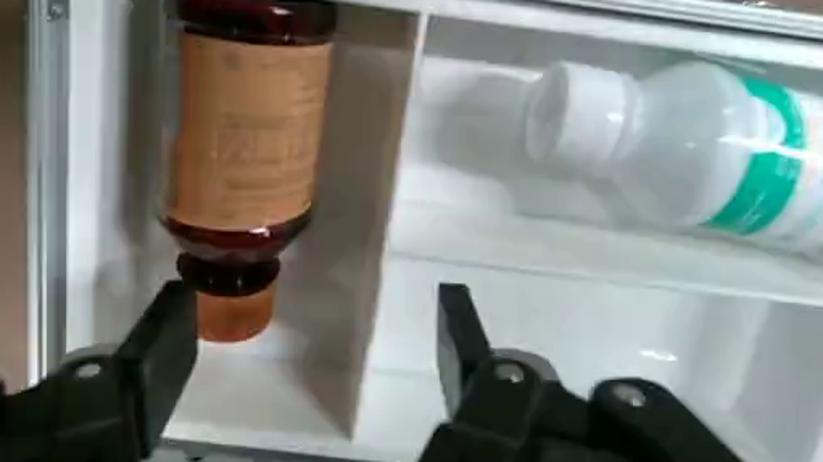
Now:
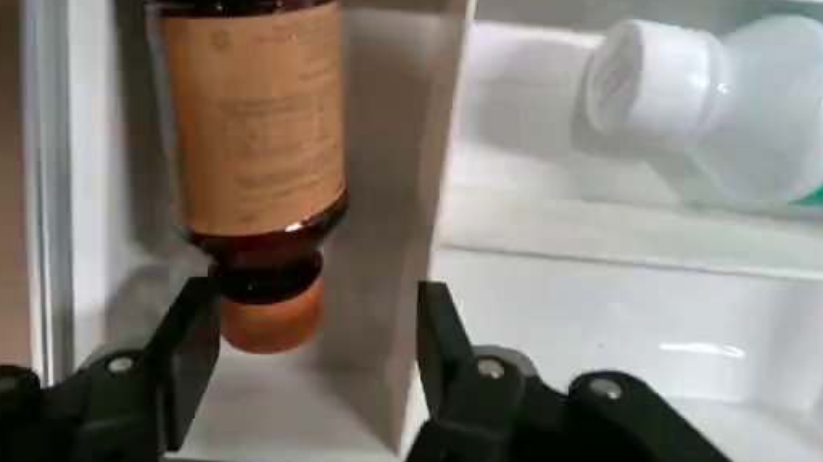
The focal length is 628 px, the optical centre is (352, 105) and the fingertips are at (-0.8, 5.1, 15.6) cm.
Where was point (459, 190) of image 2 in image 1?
[409, 204]
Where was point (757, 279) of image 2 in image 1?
[677, 292]
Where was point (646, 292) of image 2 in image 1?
[583, 301]
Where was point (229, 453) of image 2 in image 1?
[198, 432]
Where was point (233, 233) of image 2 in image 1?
[214, 227]
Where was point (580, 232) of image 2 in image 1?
[518, 245]
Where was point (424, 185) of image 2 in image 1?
[380, 199]
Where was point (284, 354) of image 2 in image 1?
[244, 343]
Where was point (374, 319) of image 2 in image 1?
[330, 314]
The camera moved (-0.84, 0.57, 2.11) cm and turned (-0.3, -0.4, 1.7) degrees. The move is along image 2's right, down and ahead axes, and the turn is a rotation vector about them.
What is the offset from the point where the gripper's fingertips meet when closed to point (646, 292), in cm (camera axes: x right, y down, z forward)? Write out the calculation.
In image 1: (583, 301)
Lens distortion: small
With the camera's turn undone = (583, 301) rotated by (0.3, 0.4, -1.7) degrees = (593, 291)
Disparity in x = 593 − 646 = -53 px
Pixels from centre = 593 − 352 = 241 px
Depth = (focal length × move right − pixels from centre × move ahead) ÷ disparity = (628 × (-0.84) − 241 × 2.11) ÷ (-53) = (-527.52 − 508.51) ÷ (-53) = -1036.03 ÷ (-53) = 19.5 cm
Right of the camera = (x − centre x) × depth ÷ focal length = (646 − 352) × 19.5 ÷ 628 = 9.1 cm
Down from the camera = (y − centre y) × depth ÷ focal length = (292 − 105) × 19.5 ÷ 628 = 5.8 cm
From the fingertips = (right, down, depth) − fingertips = (9.1, 5.8, 19.5) − (-0.8, 5.1, 15.6) = (9.9, 0.7, 3.9) cm
Would closing now pinch that exact spot? no
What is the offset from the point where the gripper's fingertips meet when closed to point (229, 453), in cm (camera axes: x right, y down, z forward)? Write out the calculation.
In image 1: (198, 432)
Lens distortion: small
With the camera's turn undone = (198, 432) rotated by (0.3, 0.4, -1.7) degrees = (213, 432)
Disparity in y = 432 − 453 = -21 px
Pixels from centre = 432 − 105 = 327 px
Depth = (focal length × move down − pixels from centre × move ahead) ÷ disparity = (628 × 0.57 − 327 × 2.11) ÷ (-21) = (357.96 − 689.97) ÷ (-21) = -332.01 ÷ (-21) = 15.8 cm
Right of the camera = (x − centre x) × depth ÷ focal length = (229 − 352) × 15.8 ÷ 628 = -3.1 cm
Down from the camera = (y − centre y) × depth ÷ focal length = (453 − 105) × 15.8 ÷ 628 = 8.8 cm
From the fingertips = (right, down, depth) − fingertips = (-3.1, 8.8, 15.8) − (-0.8, 5.1, 15.6) = (-2.3, 3.7, 0.2) cm
Would closing now pinch that exact spot? no
